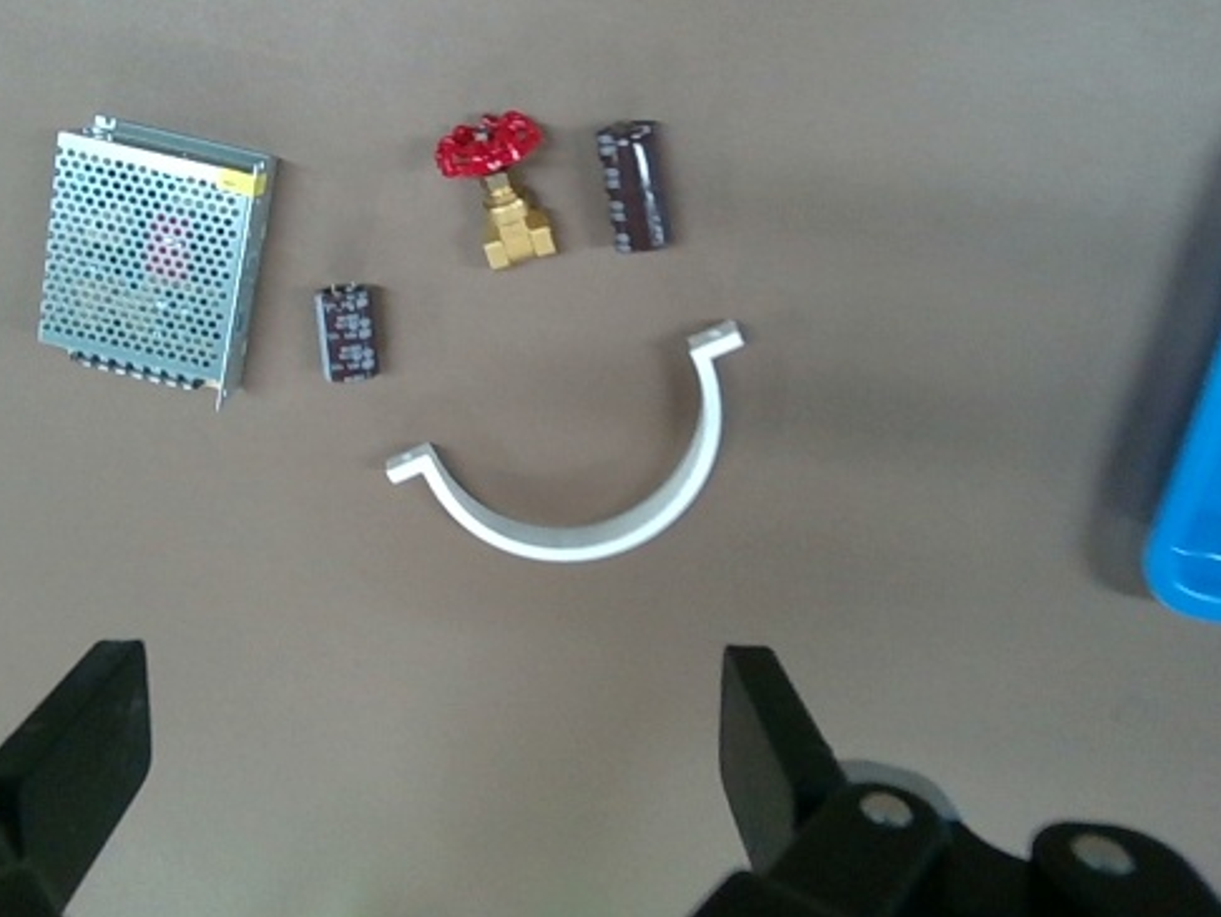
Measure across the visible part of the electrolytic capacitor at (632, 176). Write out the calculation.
Actual size ≈ 6.1 cm
Edge pixels: (625, 124), (642, 249)
Apparent size = sqrt((642 - 625)^2 + (249 - 124)^2) = 126 px
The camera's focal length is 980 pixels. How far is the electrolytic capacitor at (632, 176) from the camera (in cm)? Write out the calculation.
Depth = focal length * actual size / apparent size = 980 * 6.1 / 126 = 47.4 cm
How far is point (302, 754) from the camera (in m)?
0.60
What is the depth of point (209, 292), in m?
0.49
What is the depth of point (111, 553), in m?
0.57
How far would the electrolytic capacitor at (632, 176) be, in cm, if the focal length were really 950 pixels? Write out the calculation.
Depth = focal length * actual size / apparent size = 950 * 6.1 / 126 = 46.0 cm
